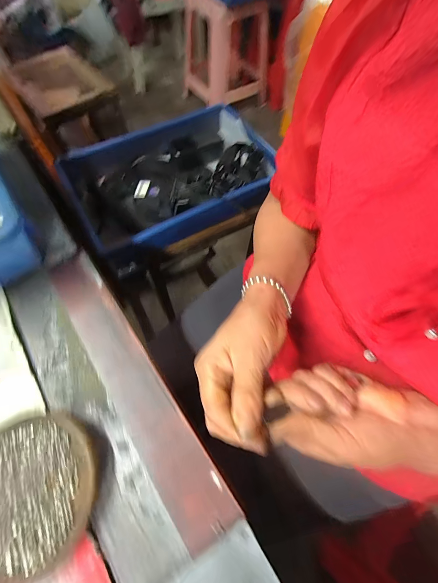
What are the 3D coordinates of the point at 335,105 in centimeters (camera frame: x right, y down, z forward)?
(8.2, -13.1, 18.7)

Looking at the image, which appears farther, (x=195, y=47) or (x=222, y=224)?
(x=195, y=47)

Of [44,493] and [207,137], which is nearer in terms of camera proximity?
[44,493]

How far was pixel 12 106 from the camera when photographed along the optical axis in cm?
79.3

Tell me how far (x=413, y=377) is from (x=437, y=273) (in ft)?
0.308

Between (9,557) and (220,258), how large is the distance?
2.971 ft

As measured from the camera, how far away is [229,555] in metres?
0.203

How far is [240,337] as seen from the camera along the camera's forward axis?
0.708ft

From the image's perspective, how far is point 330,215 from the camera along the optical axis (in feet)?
0.718

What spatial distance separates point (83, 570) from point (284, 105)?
5.688ft

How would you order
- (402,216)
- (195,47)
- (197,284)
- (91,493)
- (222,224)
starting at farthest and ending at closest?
(195,47)
(197,284)
(222,224)
(91,493)
(402,216)

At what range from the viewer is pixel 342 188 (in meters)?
0.202

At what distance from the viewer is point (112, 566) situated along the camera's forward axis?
0.208 meters

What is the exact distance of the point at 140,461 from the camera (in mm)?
239

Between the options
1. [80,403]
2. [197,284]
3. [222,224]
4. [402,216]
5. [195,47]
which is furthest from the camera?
[195,47]

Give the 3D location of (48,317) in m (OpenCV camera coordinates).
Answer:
(-0.191, 0.029, 0.300)

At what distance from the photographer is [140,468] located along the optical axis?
0.779ft

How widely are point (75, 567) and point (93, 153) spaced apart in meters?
0.636

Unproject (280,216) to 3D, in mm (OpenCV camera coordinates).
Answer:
(80, -99, 350)

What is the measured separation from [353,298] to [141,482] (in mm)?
247

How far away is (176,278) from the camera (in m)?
0.996

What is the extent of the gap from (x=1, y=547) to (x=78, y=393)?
0.115m

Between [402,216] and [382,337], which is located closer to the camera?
[402,216]
